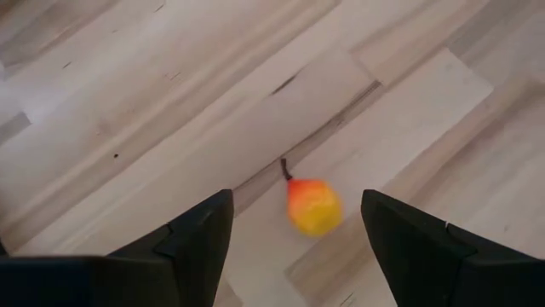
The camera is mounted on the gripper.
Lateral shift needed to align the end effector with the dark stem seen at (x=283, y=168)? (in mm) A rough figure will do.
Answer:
Left: 5 mm.
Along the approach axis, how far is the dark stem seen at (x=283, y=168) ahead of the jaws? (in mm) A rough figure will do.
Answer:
65 mm.
